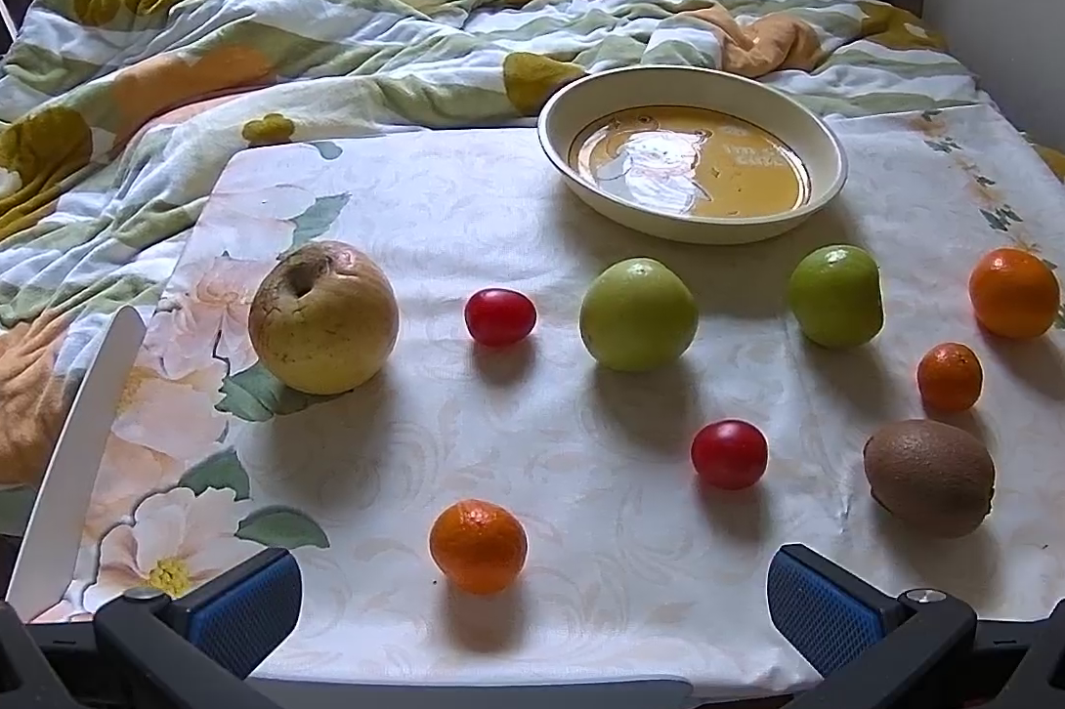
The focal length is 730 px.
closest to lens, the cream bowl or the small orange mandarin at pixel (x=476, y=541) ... The small orange mandarin
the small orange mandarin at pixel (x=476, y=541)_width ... 4 cm
